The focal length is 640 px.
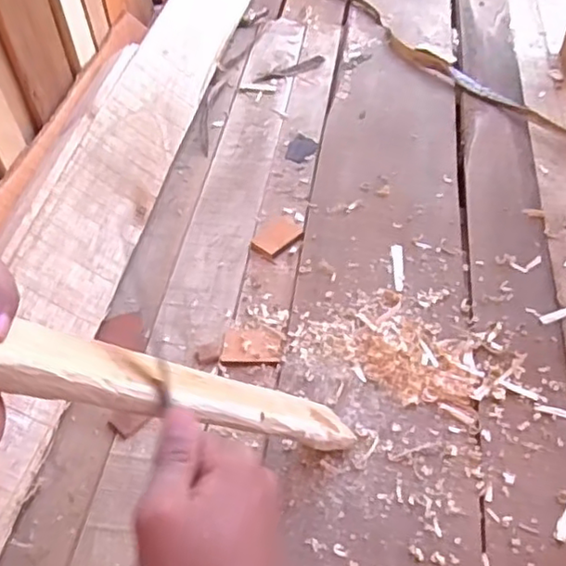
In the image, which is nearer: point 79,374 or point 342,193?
point 79,374

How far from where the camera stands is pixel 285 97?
3.358 feet

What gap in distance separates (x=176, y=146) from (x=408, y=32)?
0.499 metres

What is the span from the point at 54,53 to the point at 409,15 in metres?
0.654

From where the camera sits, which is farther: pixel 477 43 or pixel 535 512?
pixel 477 43

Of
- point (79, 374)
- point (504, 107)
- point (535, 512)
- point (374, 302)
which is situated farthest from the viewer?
point (504, 107)

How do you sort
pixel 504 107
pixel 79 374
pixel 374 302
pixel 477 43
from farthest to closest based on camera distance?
pixel 477 43 > pixel 504 107 > pixel 374 302 > pixel 79 374

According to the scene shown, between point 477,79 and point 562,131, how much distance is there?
0.552ft

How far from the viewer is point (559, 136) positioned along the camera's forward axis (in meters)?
0.922

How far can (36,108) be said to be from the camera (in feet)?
2.697

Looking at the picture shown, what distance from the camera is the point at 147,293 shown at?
0.757m

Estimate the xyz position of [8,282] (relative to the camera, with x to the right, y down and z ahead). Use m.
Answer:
(-0.126, 0.000, 0.296)

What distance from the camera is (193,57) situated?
3.330ft

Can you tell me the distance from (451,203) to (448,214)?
0.022 meters

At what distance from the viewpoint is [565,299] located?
712mm

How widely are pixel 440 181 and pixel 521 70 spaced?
0.327 metres

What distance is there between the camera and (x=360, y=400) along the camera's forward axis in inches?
25.41

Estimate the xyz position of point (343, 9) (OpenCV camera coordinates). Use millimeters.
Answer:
(114, -515, 1206)

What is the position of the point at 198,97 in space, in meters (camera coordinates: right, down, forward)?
(-0.130, -0.284, 0.986)

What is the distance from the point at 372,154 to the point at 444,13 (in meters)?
0.453

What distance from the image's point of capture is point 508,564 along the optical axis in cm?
54.0

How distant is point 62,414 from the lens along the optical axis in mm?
643

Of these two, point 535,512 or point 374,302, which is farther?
point 374,302
